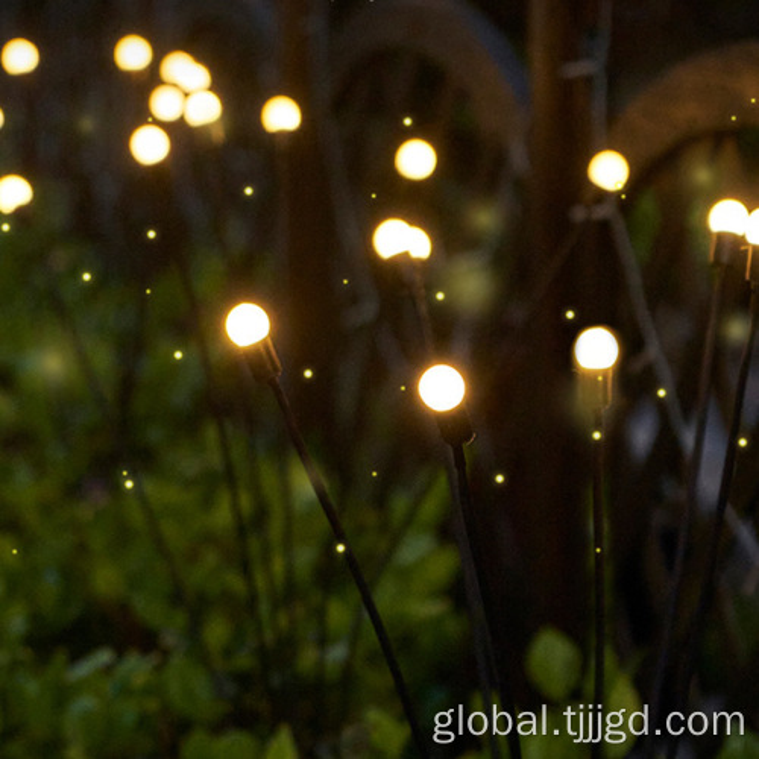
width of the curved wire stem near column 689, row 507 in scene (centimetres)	0.5
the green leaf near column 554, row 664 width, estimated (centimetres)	3.3
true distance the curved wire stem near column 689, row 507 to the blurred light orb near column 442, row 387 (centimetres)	15.3
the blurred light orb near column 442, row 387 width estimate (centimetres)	1.9
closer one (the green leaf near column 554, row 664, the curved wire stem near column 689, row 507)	curved wire stem
